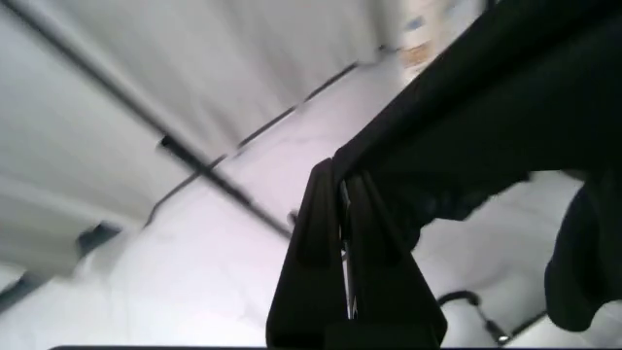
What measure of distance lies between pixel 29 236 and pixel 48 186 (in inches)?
16.57

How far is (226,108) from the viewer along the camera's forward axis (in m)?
1.43

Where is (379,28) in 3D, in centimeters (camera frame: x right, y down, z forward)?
(31.0, -67.3, 142.7)

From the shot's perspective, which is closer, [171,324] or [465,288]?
[465,288]

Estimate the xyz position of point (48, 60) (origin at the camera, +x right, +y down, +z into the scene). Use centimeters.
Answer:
(-81.0, -36.0, 96.0)

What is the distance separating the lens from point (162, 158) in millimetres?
1432

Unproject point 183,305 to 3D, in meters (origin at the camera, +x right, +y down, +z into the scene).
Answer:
(-0.510, 0.513, 1.255)

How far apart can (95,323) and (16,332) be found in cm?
50.0

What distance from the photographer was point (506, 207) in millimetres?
1005

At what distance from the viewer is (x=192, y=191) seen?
153.9 cm

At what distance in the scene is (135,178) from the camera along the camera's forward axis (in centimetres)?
143.3

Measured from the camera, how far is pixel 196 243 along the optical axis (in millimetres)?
1379

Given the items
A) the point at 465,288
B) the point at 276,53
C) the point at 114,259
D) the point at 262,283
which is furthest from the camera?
the point at 114,259

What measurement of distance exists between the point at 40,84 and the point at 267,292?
40.21 inches

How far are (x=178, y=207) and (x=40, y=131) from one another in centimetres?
61.2

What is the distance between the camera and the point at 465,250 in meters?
0.99

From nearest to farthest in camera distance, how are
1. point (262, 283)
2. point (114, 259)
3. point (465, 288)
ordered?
point (465, 288) → point (262, 283) → point (114, 259)

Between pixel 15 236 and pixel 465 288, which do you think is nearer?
pixel 465 288

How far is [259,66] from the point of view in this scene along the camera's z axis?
1.35 metres

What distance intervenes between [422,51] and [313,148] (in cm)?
90.3

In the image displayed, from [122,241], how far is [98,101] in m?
0.74

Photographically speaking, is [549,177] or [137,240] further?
[137,240]

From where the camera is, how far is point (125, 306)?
1.34 metres
